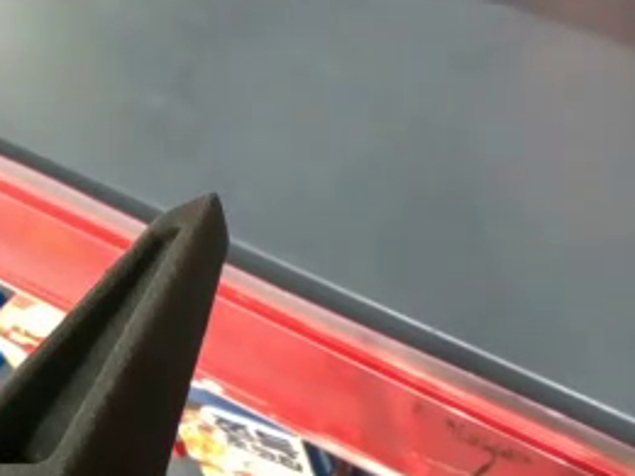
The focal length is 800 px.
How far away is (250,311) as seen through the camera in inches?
9.57

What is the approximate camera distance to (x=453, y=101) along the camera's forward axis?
0.278 m

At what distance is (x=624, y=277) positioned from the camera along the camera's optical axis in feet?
0.778

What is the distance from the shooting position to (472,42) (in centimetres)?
29.5

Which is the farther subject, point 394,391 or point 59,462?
point 394,391

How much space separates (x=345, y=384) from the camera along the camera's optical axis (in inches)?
9.21

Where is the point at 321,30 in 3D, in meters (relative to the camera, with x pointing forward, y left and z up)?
(0.300, -0.003, 0.076)

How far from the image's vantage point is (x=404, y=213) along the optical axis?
9.98 inches

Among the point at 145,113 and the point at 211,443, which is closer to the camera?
the point at 145,113

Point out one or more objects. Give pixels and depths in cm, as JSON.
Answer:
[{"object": "dark shelf board", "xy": [438, 128], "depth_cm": 27.1}]

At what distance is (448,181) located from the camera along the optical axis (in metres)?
0.259

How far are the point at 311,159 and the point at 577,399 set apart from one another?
0.376 ft

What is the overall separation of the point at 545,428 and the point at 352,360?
0.190 feet

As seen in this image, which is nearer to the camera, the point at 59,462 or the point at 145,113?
the point at 59,462

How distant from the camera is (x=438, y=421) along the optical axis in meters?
0.223

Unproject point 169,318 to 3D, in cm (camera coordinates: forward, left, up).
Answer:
(10.6, 1.8, -1.0)

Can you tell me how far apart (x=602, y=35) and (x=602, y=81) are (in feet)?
0.087
